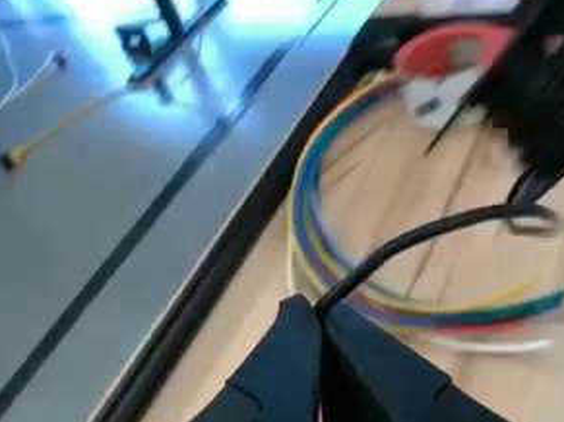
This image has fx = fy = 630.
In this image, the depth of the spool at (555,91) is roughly 7.5 in.
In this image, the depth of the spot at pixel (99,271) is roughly 77.0 in.
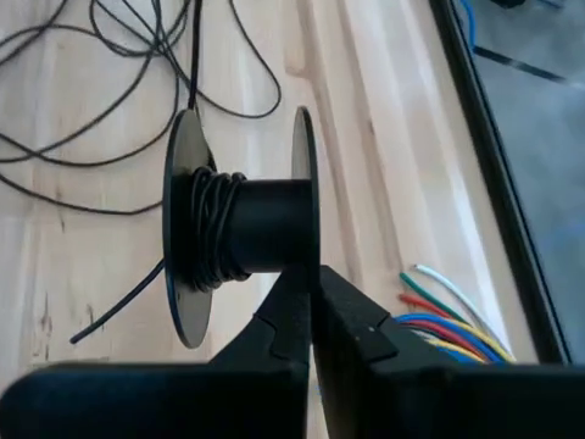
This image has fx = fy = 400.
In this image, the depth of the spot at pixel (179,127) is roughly 4.4 in.
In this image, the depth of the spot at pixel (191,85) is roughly 11.5 in.
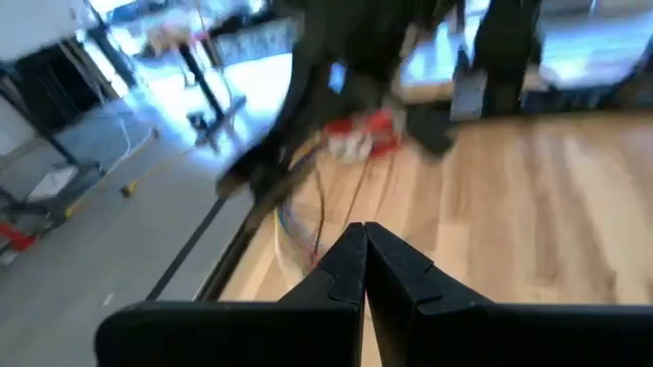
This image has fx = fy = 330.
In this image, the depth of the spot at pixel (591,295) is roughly 12.4 in.
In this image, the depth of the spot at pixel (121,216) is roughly 91.5 in.
